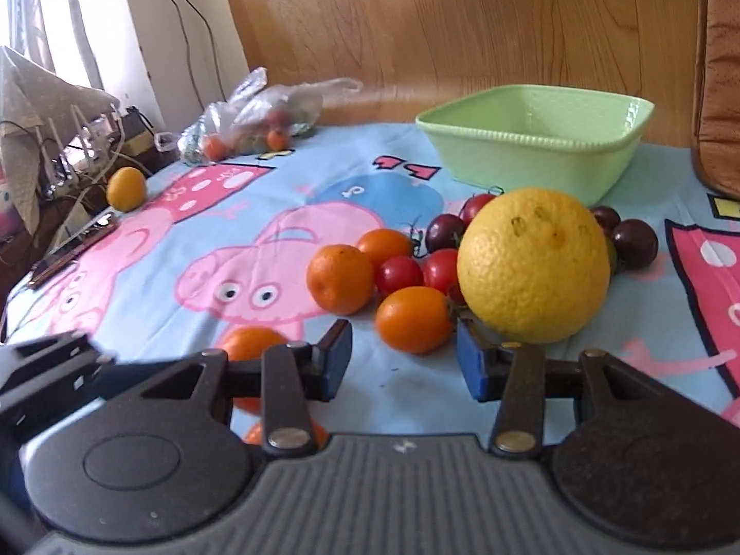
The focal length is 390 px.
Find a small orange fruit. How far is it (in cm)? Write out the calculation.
Position in the image: (413, 319)
Endpoints: (413, 286), (413, 355)
Apparent size = 355 - 286 = 69 px
True size ≈ 3.1 cm
Depth = focal length * true size / apparent size = 390 * 3.1 / 69 = 17.5 cm
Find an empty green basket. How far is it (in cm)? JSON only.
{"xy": [534, 141], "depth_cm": 22.0}
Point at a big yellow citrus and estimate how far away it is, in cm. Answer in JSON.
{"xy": [534, 265], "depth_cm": 13.3}
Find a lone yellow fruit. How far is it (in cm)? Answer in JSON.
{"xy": [125, 188], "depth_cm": 43.6}
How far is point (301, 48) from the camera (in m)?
0.58
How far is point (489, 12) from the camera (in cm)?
38.8
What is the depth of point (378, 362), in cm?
17.4
